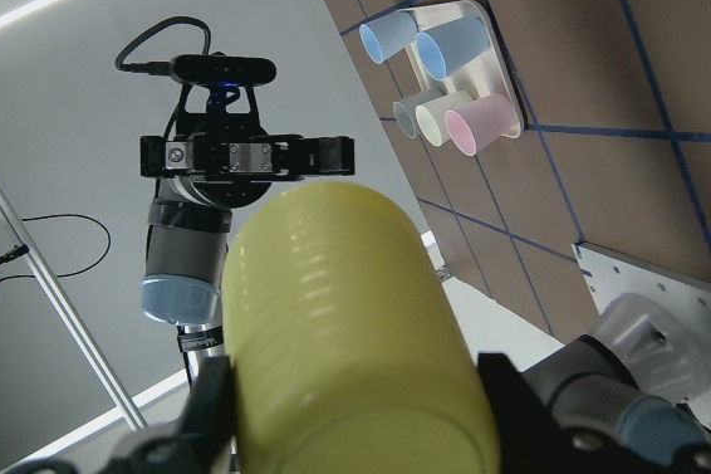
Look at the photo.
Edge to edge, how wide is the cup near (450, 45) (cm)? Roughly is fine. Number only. 6
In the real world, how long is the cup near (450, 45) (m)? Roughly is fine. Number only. 0.10
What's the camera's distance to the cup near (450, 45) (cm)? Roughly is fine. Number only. 81
